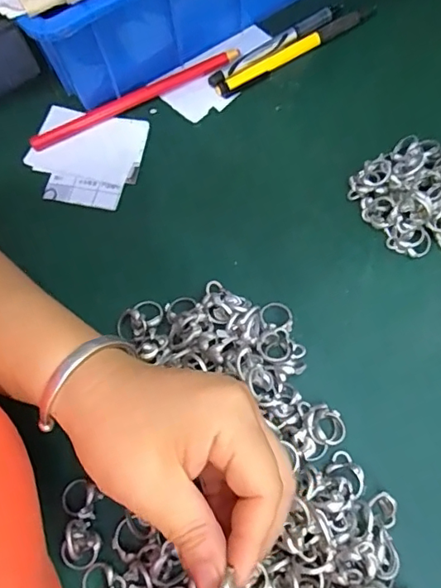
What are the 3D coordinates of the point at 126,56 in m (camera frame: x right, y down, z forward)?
(-0.066, -0.168, 0.368)

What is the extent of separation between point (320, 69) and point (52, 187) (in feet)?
0.717

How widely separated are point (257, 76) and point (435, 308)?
217 mm

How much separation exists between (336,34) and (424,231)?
177 millimetres

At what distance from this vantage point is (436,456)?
0.947ft

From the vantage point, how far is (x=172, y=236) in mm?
344

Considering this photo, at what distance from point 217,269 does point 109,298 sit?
73 mm

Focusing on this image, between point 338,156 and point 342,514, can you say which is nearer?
point 342,514

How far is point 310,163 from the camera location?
1.187ft

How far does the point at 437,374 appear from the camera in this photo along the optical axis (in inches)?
11.90

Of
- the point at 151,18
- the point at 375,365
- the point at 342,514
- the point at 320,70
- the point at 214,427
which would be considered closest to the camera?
the point at 214,427

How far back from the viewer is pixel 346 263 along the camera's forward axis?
331mm

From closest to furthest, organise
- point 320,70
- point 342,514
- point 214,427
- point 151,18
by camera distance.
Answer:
1. point 214,427
2. point 342,514
3. point 151,18
4. point 320,70

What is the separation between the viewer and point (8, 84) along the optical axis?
1.299 feet

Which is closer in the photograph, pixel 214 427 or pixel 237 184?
pixel 214 427

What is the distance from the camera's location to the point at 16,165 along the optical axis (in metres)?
0.380

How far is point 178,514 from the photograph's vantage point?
198 millimetres

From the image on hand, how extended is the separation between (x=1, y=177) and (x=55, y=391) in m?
0.223

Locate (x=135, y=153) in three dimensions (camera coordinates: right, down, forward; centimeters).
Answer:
(-6.1, -10.1, 37.0)

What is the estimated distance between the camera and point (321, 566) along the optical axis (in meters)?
0.244

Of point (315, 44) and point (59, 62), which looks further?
point (315, 44)

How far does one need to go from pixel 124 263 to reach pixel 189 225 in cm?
5.1

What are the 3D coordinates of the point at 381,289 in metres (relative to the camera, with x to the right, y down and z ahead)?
(0.106, -0.003, 0.322)
